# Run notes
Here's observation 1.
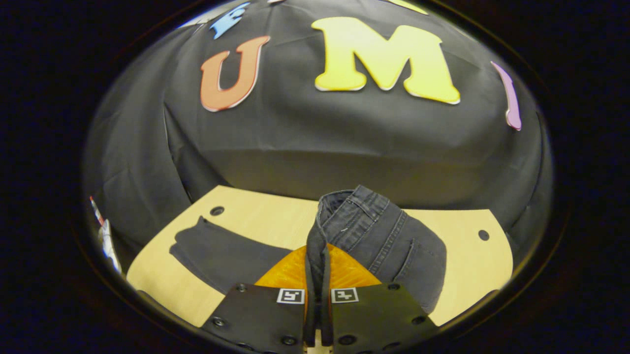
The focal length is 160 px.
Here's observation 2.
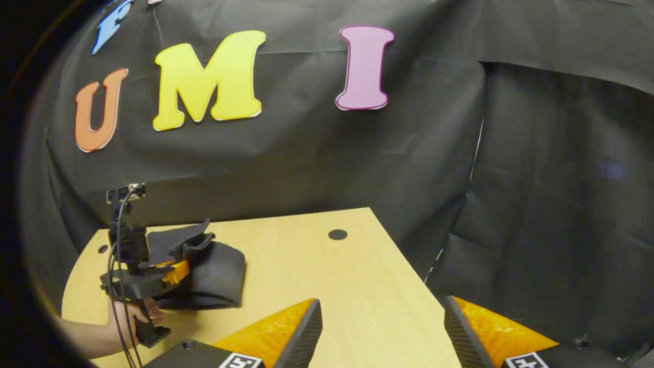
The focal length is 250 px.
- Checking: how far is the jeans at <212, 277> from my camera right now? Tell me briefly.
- The distance from the camera to the jeans at <212, 277> is 46.3 centimeters.
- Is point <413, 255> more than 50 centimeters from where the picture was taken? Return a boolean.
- true
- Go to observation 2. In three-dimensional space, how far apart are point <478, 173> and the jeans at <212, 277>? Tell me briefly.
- The estimated distance from the jeans at <212, 277> to point <478, 173> is 93.0 centimeters.
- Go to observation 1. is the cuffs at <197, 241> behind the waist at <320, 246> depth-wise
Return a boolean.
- true
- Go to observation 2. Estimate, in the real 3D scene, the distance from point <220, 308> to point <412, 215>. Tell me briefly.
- The distance of point <220, 308> from point <412, 215> is about 74.1 centimeters.
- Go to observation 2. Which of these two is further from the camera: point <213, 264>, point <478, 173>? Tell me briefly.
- Between point <213, 264> and point <478, 173>, the one lying at greater depth is point <478, 173>.
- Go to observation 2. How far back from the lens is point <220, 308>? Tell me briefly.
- The range from the camera to point <220, 308> is 43.7 centimeters.
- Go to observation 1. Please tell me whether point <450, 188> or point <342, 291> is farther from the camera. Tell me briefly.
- Given point <450, 188> and point <342, 291>, the farther one from the lens is point <450, 188>.
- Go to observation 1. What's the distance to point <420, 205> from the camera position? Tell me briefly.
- The estimated depth of point <420, 205> from the camera is 43.5 centimeters.
